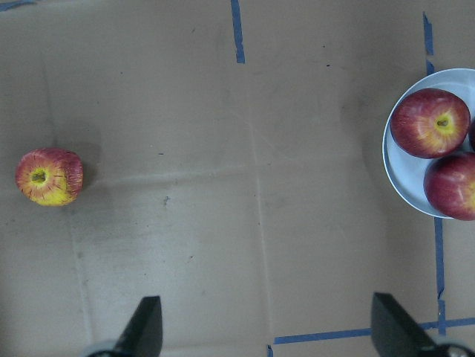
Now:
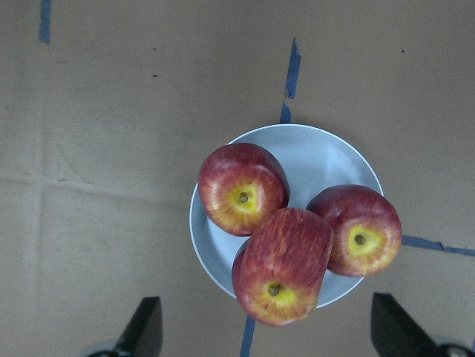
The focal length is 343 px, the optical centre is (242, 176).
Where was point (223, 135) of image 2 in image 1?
[387, 96]
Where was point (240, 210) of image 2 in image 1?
[444, 132]
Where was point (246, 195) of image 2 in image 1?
[446, 120]
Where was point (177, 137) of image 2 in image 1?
[353, 106]
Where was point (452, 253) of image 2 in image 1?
out of view
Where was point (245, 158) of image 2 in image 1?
[436, 95]
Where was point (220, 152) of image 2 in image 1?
[416, 96]
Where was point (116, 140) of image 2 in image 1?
[308, 121]
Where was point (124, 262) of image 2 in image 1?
[331, 215]
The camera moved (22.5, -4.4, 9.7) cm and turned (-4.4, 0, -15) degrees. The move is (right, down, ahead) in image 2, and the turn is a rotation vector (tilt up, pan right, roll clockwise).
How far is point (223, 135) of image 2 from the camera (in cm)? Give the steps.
Same point in image 1: (387, 96)
Lens distortion: small
Without the rotation = (387, 96) rotated by (4.4, 0, 15) degrees = (409, 109)
Shift in x = 409 − 223 = 186 px
Pixels from centre = 409 − 242 = 167 px
Depth = (focal length × move right − pixels from centre × move ahead) ÷ shift = (343 × 22.5 − 167 × 9.7) ÷ 186 = (7717.5 − 1619.9) ÷ 186 = 6097.6 ÷ 186 = 32.8 cm
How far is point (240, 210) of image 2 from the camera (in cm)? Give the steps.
Same point in image 1: (444, 132)
Lens distortion: small
Without the rotation = (444, 132) rotated by (4.4, 0, 15) degrees = (453, 160)
Shift in x = 453 − 240 = 213 px
Pixels from centre = 453 − 242 = 211 px
Depth = (focal length × move right − pixels from centre × move ahead) ÷ shift = (343 × 22.5 − 211 × 9.7) ÷ 213 = (7717.5 − 2046.7) ÷ 213 = 5670.8 ÷ 213 = 26.6 cm
